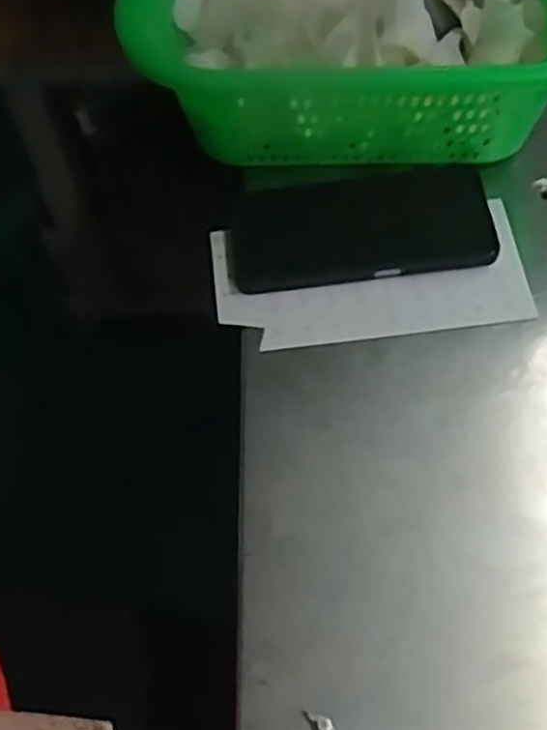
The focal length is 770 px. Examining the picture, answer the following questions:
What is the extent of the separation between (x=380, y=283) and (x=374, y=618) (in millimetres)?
205

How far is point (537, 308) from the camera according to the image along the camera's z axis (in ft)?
1.57

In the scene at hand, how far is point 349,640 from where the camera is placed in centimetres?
38.0

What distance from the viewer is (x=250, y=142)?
505mm

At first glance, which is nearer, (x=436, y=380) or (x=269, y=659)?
(x=269, y=659)

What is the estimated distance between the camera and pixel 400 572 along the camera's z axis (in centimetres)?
39.2

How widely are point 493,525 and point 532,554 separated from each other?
0.080ft

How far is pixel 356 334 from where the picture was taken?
470 mm

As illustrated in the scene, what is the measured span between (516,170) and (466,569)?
0.935 feet

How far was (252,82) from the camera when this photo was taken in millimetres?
443

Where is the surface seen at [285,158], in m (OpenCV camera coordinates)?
(0.009, -0.136, 0.521)

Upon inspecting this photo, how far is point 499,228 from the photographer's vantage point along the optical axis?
0.49 meters

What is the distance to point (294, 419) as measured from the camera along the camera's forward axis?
1.464 ft

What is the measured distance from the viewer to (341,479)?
1.389ft

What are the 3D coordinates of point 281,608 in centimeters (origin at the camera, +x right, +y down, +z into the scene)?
(0.5, 12.6, 38.7)

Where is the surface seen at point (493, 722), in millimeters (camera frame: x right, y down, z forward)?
(106, 172, 355)

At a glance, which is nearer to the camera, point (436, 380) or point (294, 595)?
point (294, 595)

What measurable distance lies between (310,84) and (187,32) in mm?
135

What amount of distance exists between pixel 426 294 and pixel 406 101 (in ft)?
0.37

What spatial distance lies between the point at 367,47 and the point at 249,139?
103 millimetres
